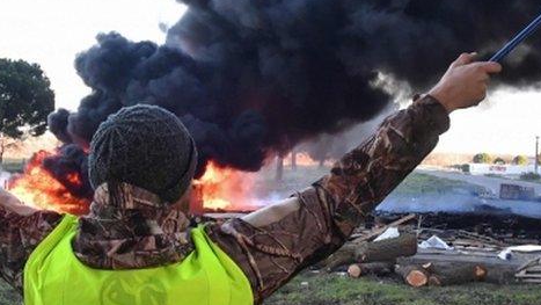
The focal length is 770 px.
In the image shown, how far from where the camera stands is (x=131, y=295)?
5.55 feet

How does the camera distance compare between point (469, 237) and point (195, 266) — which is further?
point (469, 237)

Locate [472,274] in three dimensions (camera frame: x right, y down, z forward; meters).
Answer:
(3.39, 2.05, 12.58)

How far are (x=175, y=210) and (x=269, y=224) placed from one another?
0.22m

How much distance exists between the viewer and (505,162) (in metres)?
63.7

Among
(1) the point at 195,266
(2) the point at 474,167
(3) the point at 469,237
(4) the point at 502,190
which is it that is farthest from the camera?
(2) the point at 474,167

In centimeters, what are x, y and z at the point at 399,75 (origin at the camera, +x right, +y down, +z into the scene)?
(387, -230, 2297)

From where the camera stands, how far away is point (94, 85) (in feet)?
72.0

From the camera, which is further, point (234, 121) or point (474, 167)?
point (474, 167)

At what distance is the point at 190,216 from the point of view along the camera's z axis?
1.94m

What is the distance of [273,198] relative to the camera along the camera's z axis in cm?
2497

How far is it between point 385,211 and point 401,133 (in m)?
22.0

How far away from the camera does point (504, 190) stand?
34.0 metres

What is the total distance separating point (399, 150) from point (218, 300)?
1.90ft

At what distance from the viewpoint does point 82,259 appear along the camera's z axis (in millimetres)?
1736

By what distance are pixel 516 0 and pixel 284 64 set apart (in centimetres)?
730

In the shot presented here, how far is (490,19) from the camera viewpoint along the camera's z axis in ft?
76.1

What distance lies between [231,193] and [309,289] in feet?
35.4

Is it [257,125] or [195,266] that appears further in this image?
[257,125]

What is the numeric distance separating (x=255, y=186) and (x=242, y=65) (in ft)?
12.6

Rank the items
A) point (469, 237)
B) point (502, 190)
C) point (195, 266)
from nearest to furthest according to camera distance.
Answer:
1. point (195, 266)
2. point (469, 237)
3. point (502, 190)

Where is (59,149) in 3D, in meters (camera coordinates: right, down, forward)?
(-5.26, -0.06, 20.01)

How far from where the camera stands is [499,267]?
44.6ft
